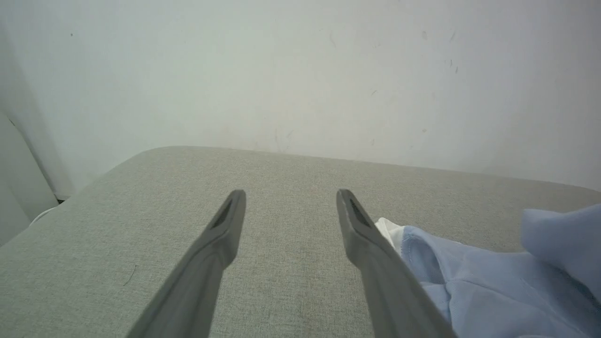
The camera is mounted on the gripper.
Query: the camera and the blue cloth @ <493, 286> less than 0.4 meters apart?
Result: yes
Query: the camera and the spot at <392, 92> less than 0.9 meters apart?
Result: yes
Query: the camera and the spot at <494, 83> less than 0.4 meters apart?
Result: no
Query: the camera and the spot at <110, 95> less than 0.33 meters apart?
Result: no
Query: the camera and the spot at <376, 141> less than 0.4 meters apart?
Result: no
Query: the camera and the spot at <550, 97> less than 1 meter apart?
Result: yes
